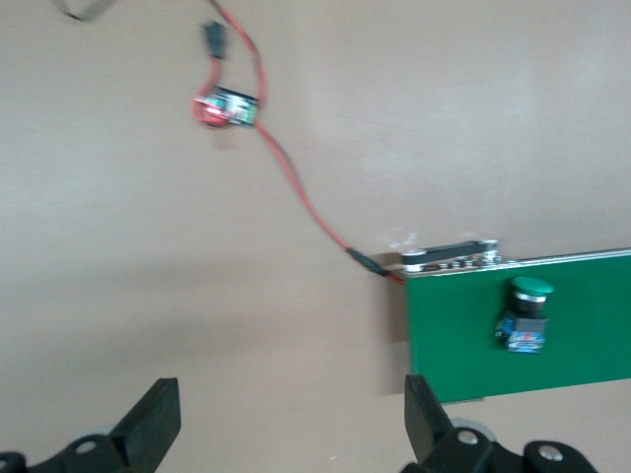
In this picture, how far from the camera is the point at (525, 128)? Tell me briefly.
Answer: About 0.48 metres from the camera.
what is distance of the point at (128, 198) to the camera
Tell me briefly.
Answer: Roughly 0.46 metres.
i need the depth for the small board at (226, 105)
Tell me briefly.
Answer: About 0.44 metres from the camera.
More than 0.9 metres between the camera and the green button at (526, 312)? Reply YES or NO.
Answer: NO
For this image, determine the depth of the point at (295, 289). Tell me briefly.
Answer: Close to 0.48 metres.
